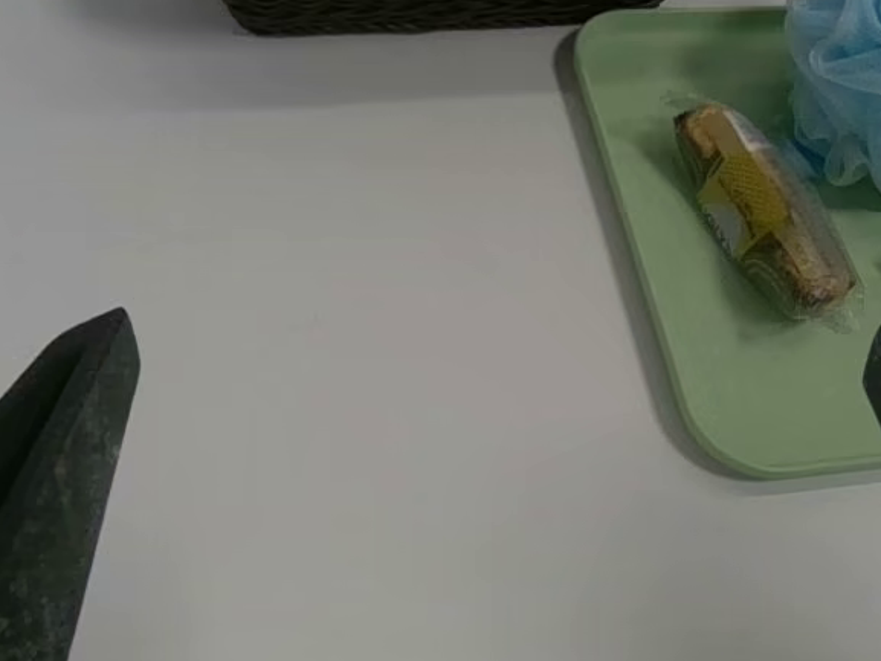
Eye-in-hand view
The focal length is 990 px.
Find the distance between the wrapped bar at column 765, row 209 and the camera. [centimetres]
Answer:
~42.8 centimetres
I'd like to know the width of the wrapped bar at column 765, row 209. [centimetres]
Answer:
~4.3 centimetres
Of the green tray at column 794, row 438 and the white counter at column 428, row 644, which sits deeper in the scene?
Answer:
the green tray
